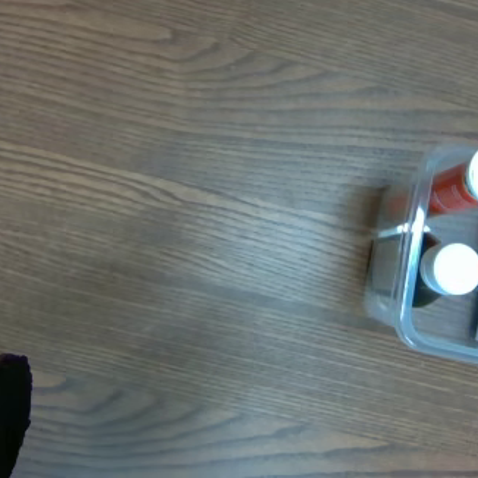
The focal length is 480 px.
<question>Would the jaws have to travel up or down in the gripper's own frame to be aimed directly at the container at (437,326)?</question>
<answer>down</answer>
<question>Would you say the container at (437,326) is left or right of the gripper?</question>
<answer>right</answer>
